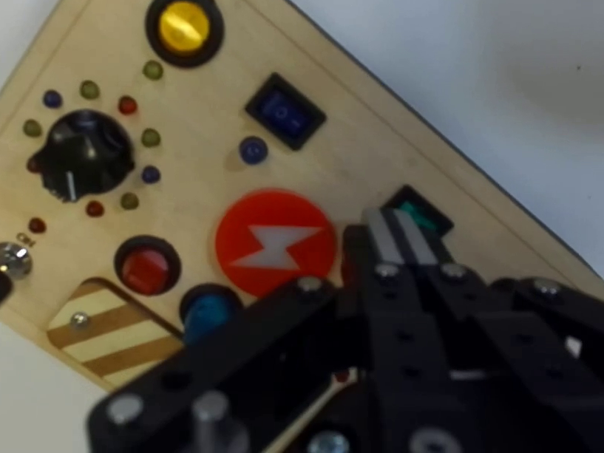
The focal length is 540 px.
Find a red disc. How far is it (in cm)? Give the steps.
Position in the image: (276, 243)
Endpoints: (216, 256), (330, 222)
Span in the image = √((330 - 216)² + (256 - 222)²) = 119 px
True span ≈ 3.9 cm
Depth = focal length × true span / span in the image = 540 × 3.9 / 119 = 17.7 cm
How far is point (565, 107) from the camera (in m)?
0.184
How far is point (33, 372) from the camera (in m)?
0.235
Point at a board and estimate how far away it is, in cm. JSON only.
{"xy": [244, 117], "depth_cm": 16.3}
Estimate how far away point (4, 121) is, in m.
0.167
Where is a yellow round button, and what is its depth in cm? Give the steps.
Position in the image: (185, 21)
Endpoints: (184, 1), (184, 55)
Span in the image = 55 - 1 = 54 px
True span ≈ 1.5 cm
Depth = focal length × true span / span in the image = 540 × 1.5 / 54 = 15.0 cm
